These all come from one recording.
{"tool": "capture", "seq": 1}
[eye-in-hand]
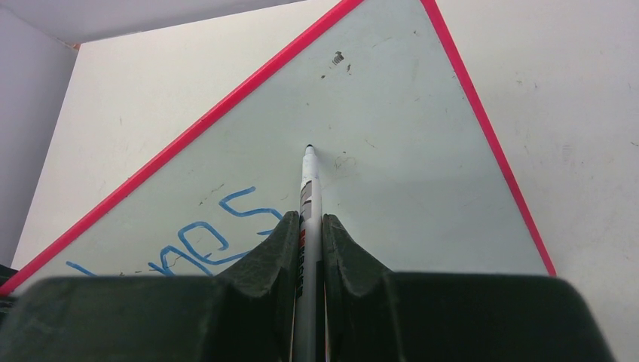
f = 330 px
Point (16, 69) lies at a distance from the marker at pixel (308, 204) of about 0.820 m.
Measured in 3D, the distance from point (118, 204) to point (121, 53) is 0.610 m.
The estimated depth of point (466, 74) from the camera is 0.186 m.
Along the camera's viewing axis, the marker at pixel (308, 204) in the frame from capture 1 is 0.140 m out.
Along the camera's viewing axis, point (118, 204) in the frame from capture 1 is 0.186 m out.
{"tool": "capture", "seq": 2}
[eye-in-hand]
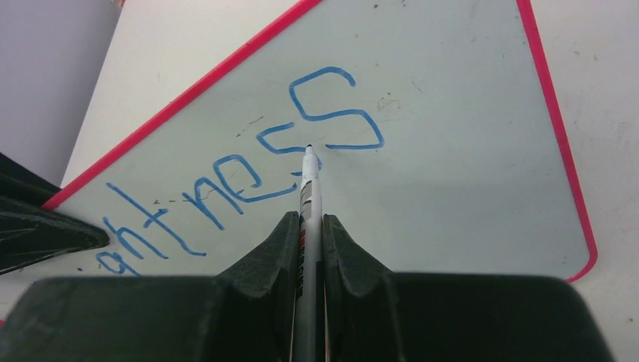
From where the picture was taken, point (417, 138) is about 0.202 m away.
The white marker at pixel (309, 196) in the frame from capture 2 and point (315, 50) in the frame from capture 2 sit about 0.081 m from each other.
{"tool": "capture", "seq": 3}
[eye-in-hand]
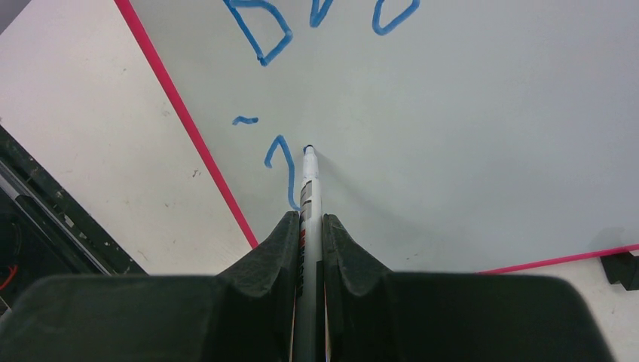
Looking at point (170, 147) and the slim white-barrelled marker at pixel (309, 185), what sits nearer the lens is the slim white-barrelled marker at pixel (309, 185).
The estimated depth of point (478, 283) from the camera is 0.032 m.
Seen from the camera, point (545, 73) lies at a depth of 0.161 m.
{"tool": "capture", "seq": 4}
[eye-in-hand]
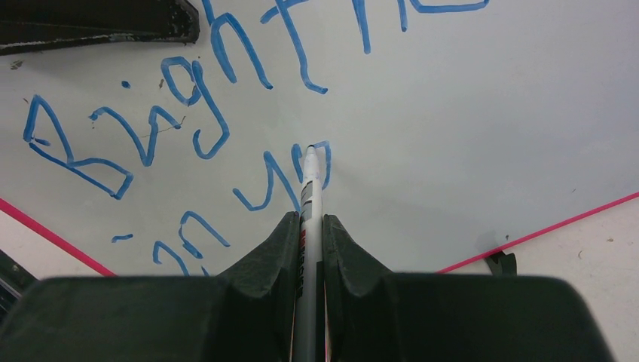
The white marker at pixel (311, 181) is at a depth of 0.152 m.
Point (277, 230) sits 0.117 m from the camera.
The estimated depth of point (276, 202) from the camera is 0.198 m.
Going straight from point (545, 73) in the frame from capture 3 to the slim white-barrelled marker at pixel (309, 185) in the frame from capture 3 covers 0.130 m.
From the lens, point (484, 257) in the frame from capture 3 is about 0.245 m away.
